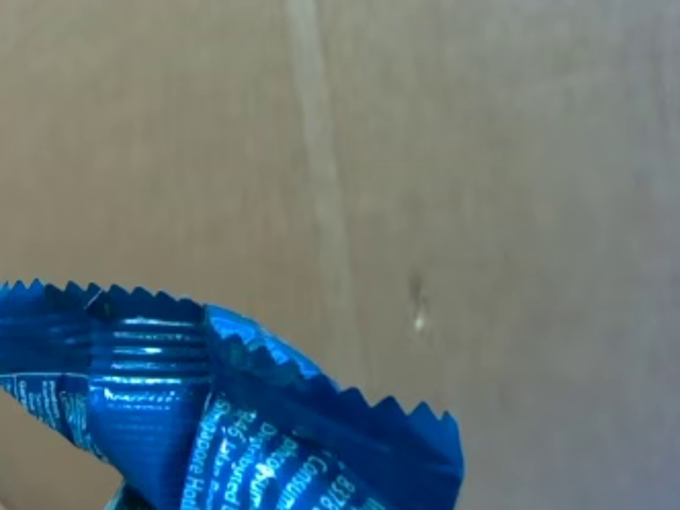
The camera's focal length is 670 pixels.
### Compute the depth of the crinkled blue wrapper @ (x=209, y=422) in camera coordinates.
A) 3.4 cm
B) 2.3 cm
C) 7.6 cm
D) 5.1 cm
C

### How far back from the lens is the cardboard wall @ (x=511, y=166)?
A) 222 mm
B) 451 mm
A

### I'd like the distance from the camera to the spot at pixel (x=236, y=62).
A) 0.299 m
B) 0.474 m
A

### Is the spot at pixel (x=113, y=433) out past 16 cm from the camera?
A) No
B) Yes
A

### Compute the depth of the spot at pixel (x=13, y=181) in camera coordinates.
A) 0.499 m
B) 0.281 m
A

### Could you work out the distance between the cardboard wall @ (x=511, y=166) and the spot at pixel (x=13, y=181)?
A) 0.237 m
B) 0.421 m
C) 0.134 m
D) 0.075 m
B

